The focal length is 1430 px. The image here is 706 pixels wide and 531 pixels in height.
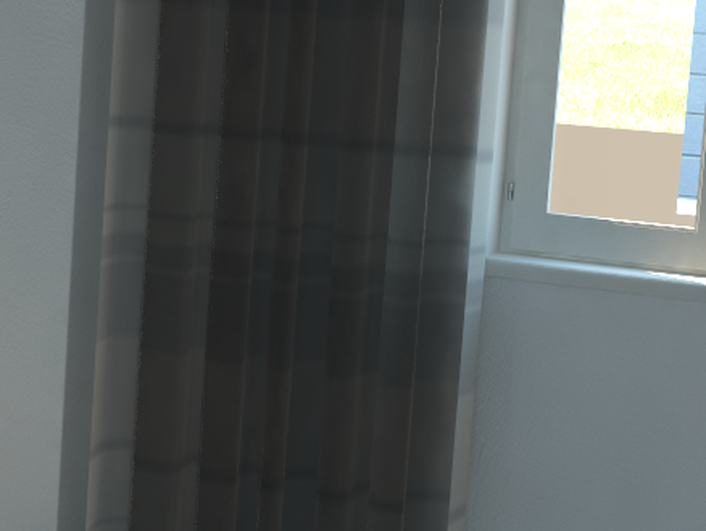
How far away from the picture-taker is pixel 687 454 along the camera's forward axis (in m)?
2.57

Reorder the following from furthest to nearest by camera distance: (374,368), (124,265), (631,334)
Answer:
(124,265)
(374,368)
(631,334)

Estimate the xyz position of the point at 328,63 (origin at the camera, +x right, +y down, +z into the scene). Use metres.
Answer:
(-0.05, -0.39, 2.74)

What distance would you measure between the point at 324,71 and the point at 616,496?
38.1 inches

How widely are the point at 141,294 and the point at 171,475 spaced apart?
37cm

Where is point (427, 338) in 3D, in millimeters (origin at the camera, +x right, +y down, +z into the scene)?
(142, 137, 2704)

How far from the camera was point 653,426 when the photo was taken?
2.59 metres

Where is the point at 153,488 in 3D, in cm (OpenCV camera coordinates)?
(-38, 43, 284)

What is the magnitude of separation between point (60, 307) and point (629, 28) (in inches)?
49.1

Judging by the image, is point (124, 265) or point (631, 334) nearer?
point (631, 334)

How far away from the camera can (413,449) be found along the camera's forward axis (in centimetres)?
273

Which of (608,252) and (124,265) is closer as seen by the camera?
(608,252)

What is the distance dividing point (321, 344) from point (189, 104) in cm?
53

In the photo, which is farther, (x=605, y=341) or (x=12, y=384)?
(x=12, y=384)

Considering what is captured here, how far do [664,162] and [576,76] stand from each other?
24cm

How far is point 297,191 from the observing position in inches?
105

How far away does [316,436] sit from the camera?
112 inches

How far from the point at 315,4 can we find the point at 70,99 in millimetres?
550

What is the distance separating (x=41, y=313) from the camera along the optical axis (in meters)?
2.93

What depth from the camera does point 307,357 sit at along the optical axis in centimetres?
281

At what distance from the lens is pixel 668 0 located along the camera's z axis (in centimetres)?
260

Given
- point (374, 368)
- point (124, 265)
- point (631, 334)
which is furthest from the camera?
point (124, 265)

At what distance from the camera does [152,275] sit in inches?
110
